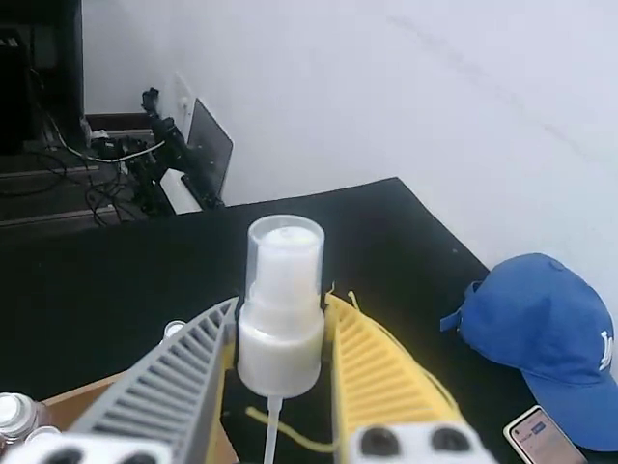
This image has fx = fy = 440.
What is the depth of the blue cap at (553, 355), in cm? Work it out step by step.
True size ≈ 13.7 cm
Endpoints: (528, 386), (601, 299)
Size in the image = √((601 − 528)² + (386 − 299)²) = 114 px
Distance from the camera = focal length × true size ÷ size in the image = 440 × 13.7 ÷ 114 = 52.9 cm
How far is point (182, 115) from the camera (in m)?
1.83
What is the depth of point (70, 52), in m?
1.76
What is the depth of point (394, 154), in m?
0.85
